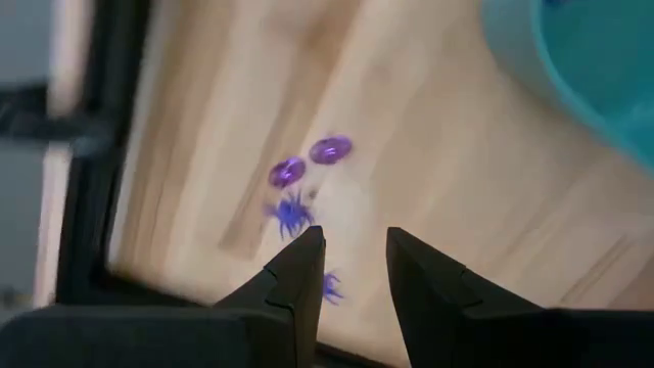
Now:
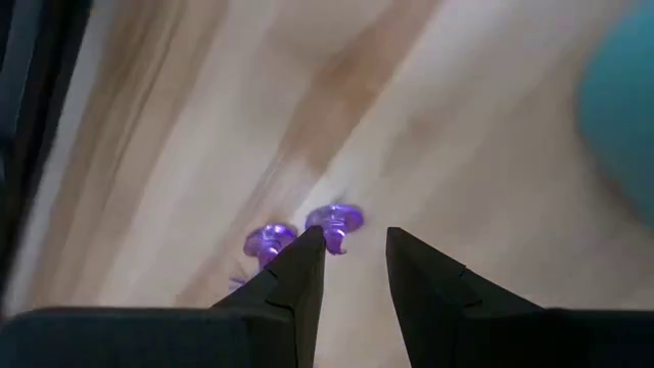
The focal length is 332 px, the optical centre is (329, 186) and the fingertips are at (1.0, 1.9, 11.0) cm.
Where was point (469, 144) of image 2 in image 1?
[416, 81]
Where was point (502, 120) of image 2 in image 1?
[436, 59]
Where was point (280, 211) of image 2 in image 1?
[290, 149]
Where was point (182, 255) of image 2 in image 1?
[228, 189]
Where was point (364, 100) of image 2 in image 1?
[334, 56]
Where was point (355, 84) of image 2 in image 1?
[325, 44]
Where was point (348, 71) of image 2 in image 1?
[321, 36]
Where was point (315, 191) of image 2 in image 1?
[312, 130]
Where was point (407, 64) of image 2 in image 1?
[360, 26]
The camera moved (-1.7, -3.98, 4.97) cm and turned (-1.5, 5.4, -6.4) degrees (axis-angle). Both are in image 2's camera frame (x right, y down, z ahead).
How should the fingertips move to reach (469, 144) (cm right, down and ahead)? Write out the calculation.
Match in image 1: (416, 81)
Lens distortion: small
With the camera's turn undone = (416, 81) rotated by (1.5, -5.4, 6.4) degrees = (395, 82)
Shift in x = 395 - 469 = -74 px
Pixels from centre = 395 - 329 = 66 px
Depth = (focal length · move right - pixels from centre · move ahead) / shift = (332 · (-1.7) - 66 · 4.97) / (-74) = (-564.4 - 328.02) / (-74) = -892.42 / (-74) = 12.1 cm
Right of the camera = (x - centre x) · depth / focal length = (469 - 329) · 12.1 / 332 = 5.1 cm
Down from the camera = (y - centre y) · depth / focal length = (144 - 186) · 12.1 / 332 = -1.5 cm
From the fingertips = (right, down, depth) - fingertips = (5.1, -1.5, 12.1) - (1.0, 1.9, 11.0) = (4.1, -3.4, 1.1) cm
Would the fingertips close on that exact spot? no
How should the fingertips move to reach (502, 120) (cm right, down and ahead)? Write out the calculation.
Match in image 1: (436, 59)
Lens distortion: small
With the camera's turn undone = (436, 59) rotated by (1.5, -5.4, 6.4) degrees = (417, 63)
Shift in x = 417 - 502 = -85 px
Pixels from centre = 417 - 329 = 88 px
Depth = (focal length · move right - pixels from centre · move ahead) / shift = (332 · (-1.7) - 88 · 4.97) / (-85) = (-564.4 - 437.36) / (-85) = -1001.76 / (-85) = 11.8 cm
Right of the camera = (x - centre x) · depth / focal length = (502 - 329) · 11.8 / 332 = 6.1 cm
Down from the camera = (y - centre y) · depth / focal length = (120 - 186) · 11.8 / 332 = -2.3 cm
From the fingertips = (right, down, depth) - fingertips = (6.1, -2.3, 11.8) - (1.0, 1.9, 11.0) = (5.1, -4.2, 0.8) cm
Would the fingertips close on that exact spot? no
